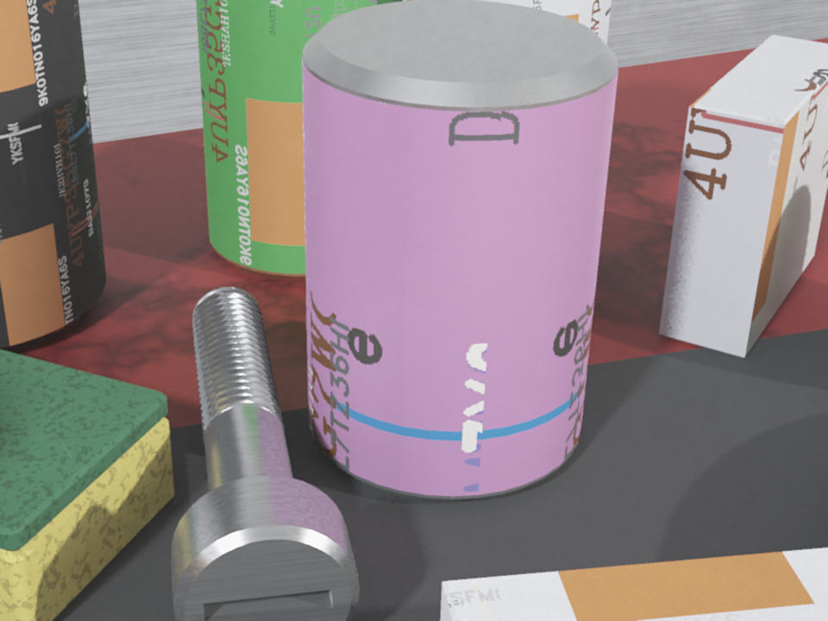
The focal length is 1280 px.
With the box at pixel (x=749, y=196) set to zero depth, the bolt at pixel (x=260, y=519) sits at -11.2 cm.
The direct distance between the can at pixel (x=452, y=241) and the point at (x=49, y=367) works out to 10.7 cm.
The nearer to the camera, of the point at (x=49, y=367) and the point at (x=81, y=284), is the point at (x=49, y=367).
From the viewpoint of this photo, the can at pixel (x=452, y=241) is 28.5 cm away.
